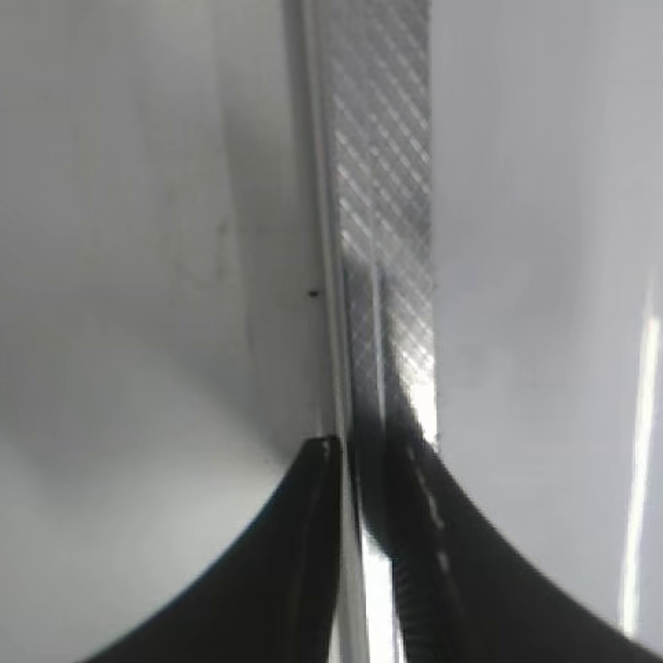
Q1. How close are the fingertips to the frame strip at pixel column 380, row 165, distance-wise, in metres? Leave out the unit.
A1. 0.060

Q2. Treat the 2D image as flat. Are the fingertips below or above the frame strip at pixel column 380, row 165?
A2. below

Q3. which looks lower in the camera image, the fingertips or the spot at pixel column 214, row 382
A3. the fingertips

